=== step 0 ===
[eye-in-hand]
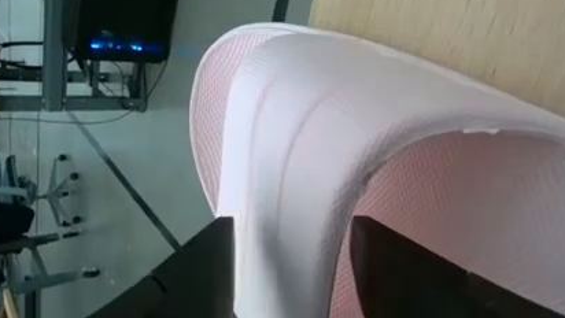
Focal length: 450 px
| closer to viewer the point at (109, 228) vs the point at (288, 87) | The point at (288, 87). |
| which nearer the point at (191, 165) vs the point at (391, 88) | The point at (391, 88). |
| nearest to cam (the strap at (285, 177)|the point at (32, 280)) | The strap at (285, 177). |
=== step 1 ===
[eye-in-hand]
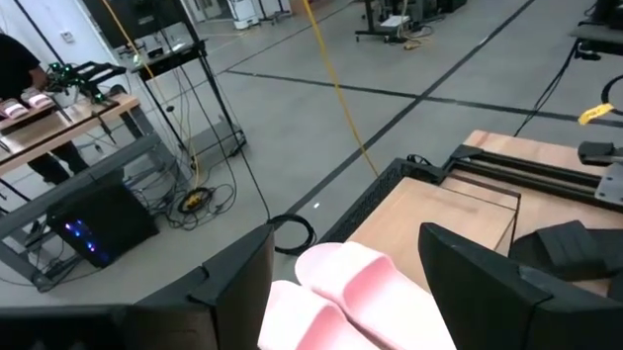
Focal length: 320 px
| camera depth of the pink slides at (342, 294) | 39.8 centimeters. |
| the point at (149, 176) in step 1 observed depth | 264.9 centimeters. |
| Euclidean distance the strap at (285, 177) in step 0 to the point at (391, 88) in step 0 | 3.3 centimeters. |
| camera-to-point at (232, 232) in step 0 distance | 9.8 centimeters. |
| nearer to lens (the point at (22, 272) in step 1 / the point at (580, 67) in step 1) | The point at (22, 272) in step 1. |
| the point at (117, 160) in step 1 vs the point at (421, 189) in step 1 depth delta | 168.5 centimeters. |
